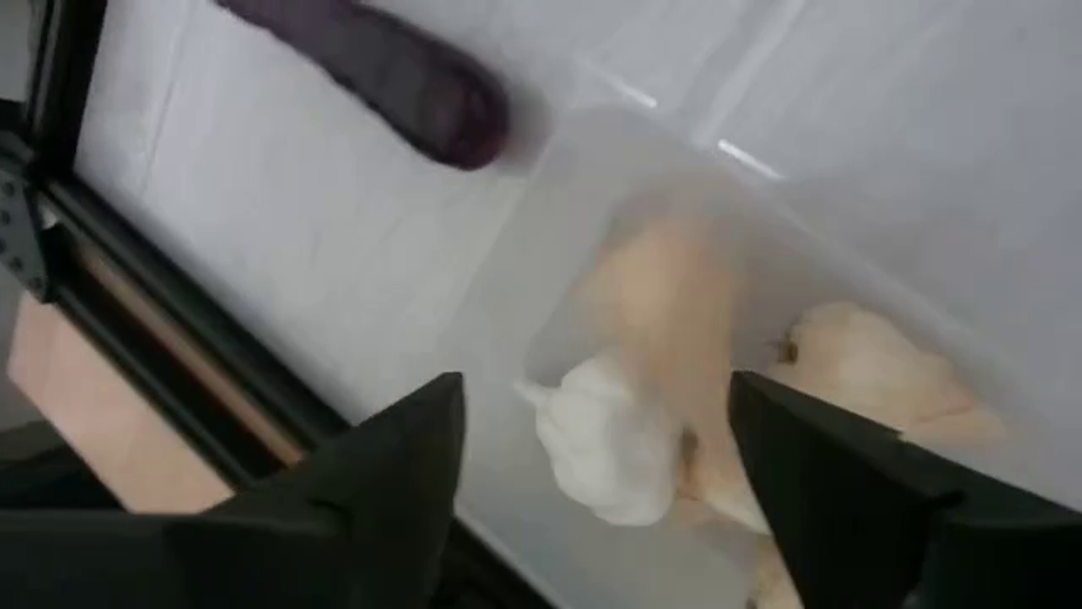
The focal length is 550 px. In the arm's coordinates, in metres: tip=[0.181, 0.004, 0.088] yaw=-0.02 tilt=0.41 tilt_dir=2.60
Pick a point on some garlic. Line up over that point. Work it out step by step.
Garlic: pixel (611, 437)
Where the gripper would land: (671, 321)
Gap right in the picture ≈ -0.008 m
Gap up in the picture ≈ -0.027 m
Picture right, in the arm's axes = (cos(yaw), sin(yaw)) = (cos(-0.02), sin(-0.02)) = (1.000, -0.020)
Picture up, in the arm's axes = (-sin(yaw), cos(yaw)) = (0.020, 1.000)
Move = gap right × picture right + gap up × picture up = -0.008 × (1.000, -0.020) + (-0.027) × (0.020, 1.000) = (-0.009, -0.027) m
Target = tip + move = (0.181, 0.004) + (-0.009, -0.027) = (0.172, -0.023) m
Distance to move = √((-0.009)² + (-0.027)²) = 0.028 m
Lined up already (within 0.02 m)? 0.028 ≥ 0.02, so no
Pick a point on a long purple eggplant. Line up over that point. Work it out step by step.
Long purple eggplant: pixel (418, 82)
Where the gripper would land: (671, 321)
Gap right in the picture ≈ -0.077 m
Gap up in the picture ≈ 0.082 m
Picture right, in the arm's axes = (cos(yaw), sin(yaw)) = (cos(-0.02), sin(-0.02)) = (1.000, -0.020)
Picture up, in the arm's axes = (-sin(yaw), cos(yaw)) = (0.020, 1.000)
Move = gap right × picture right + gap up × picture up = -0.077 × (1.000, -0.020) + 0.082 × (0.020, 1.000) = (-0.075, 0.084) m
Target = tip + move = (0.181, 0.004) + (-0.075, 0.084) = (0.106, 0.088) m
Distance to move = √((-0.075)² + 0.084²) = 0.113 m
Lined up already (within 0.02 m)? 0.113 ≥ 0.02, so no
